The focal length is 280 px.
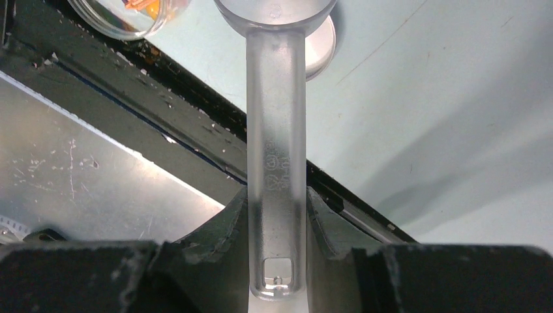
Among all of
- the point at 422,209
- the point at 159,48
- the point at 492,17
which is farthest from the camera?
the point at 422,209

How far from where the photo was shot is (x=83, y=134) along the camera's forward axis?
375mm

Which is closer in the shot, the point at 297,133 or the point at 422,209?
the point at 297,133

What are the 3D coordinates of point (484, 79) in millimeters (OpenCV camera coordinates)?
(202, -76, 273)

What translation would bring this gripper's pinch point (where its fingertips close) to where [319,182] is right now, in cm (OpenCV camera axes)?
(5.9, 1.9, 25.0)

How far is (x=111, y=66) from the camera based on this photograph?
312 mm

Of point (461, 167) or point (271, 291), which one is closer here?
point (271, 291)

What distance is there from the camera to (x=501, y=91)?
278mm

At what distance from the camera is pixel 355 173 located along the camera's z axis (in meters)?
0.365

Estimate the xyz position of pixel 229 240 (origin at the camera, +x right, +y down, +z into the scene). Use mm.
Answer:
(-14, 24, 79)

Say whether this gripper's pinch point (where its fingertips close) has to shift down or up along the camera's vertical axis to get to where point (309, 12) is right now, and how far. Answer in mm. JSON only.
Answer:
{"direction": "up", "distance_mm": 74}

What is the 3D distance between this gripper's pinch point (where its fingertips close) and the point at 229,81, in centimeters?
19.5

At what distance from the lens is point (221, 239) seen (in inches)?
3.13

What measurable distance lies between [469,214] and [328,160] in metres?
0.214

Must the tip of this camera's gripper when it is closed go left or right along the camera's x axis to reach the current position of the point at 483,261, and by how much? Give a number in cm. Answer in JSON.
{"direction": "right", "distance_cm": 2.5}

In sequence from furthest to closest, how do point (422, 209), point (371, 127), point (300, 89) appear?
point (422, 209)
point (371, 127)
point (300, 89)

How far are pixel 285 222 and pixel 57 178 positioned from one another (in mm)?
474

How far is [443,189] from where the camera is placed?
36.3cm

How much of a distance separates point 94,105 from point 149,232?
251mm

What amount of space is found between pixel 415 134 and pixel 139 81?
1.053 ft

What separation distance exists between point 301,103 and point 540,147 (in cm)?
34.2

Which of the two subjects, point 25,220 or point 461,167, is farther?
point 25,220

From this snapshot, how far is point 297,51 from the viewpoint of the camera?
11.3 centimetres

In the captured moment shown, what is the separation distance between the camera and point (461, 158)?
0.331m

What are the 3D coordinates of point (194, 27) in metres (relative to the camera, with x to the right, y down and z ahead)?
(-0.084, -0.128, 0.277)

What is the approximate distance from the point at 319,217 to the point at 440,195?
34.0 centimetres

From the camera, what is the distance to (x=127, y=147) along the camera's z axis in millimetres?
378
